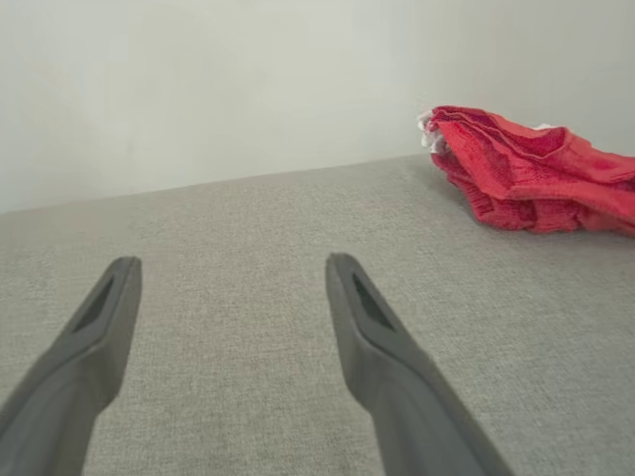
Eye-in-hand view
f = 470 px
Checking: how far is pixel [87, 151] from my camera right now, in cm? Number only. 56.0
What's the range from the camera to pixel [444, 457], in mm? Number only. 66
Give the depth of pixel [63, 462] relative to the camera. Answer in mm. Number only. 61
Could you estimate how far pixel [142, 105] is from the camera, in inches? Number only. 21.6
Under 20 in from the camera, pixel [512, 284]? yep
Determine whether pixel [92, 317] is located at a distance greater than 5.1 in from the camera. nope
